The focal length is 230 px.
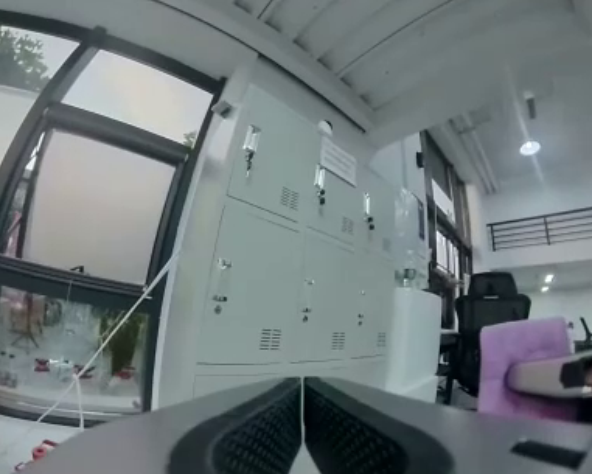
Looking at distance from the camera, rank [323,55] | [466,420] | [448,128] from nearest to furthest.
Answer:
1. [466,420]
2. [323,55]
3. [448,128]

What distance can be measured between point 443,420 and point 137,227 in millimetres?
1478

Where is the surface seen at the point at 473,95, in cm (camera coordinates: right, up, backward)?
(121.6, 101.3, -128.7)

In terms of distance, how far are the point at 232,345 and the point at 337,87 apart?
1914 mm

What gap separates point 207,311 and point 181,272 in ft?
0.947

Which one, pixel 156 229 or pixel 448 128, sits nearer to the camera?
pixel 156 229

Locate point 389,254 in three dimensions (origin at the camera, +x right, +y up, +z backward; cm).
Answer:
(45.9, -8.0, -110.5)

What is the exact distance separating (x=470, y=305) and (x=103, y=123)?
8.314 ft

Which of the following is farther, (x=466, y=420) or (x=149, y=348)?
(x=149, y=348)

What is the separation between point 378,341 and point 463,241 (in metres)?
4.819

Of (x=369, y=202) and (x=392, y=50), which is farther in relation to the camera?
(x=392, y=50)

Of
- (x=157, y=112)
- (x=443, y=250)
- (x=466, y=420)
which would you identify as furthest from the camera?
(x=443, y=250)

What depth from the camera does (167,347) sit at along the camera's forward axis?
72.2 cm

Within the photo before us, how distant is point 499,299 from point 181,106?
96.79 inches

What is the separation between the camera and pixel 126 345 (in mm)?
1106

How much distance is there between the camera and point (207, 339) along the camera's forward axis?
0.532 metres

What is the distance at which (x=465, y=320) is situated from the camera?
54.58 inches

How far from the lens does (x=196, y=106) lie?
4.714 feet

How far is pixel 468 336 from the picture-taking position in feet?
4.445

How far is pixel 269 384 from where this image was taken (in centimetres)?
9.2

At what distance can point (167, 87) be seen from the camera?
1.332 metres

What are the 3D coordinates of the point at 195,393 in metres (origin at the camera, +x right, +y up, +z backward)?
(-0.252, -0.383, -0.479)

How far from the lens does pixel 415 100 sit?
1624mm
